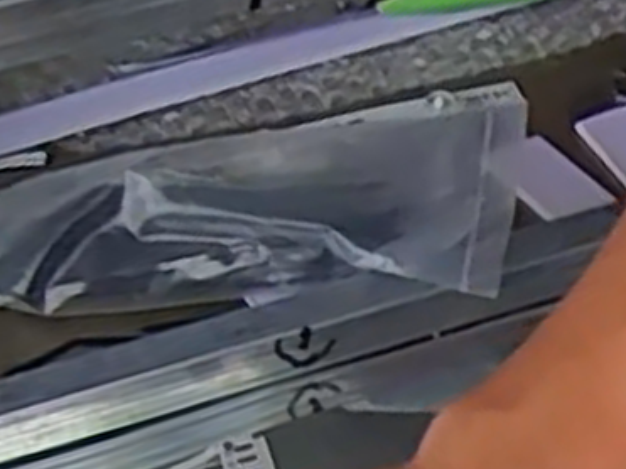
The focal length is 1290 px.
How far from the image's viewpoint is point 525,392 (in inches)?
9.80

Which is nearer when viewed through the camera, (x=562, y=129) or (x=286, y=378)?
(x=286, y=378)

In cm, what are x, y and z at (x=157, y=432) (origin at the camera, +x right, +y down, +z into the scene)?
(-5.2, 6.7, 43.3)

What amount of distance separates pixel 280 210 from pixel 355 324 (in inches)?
1.92

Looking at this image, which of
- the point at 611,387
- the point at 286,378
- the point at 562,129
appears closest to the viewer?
the point at 611,387

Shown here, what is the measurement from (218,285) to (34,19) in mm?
289

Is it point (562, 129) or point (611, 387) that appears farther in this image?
point (562, 129)

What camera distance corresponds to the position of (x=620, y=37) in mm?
586

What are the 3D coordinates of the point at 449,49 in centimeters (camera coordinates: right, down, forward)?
(6.2, -8.4, 59.1)

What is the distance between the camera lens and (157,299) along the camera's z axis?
0.467m

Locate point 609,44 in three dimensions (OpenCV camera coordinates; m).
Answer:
(0.134, -0.086, 0.582)

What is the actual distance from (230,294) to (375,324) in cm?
5.9

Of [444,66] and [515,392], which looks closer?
[515,392]

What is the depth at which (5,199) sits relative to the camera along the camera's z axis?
517mm

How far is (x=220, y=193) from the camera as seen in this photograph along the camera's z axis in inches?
17.85

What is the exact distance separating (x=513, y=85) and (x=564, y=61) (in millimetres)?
28

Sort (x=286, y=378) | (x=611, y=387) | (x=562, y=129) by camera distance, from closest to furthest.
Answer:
(x=611, y=387) → (x=286, y=378) → (x=562, y=129)

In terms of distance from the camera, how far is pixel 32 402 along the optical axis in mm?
412

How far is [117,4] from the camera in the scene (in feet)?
2.322

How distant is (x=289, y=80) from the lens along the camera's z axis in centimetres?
58.0

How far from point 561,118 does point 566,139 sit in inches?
0.44

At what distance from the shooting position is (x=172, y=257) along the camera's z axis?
46.0 centimetres

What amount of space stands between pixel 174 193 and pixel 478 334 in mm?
117
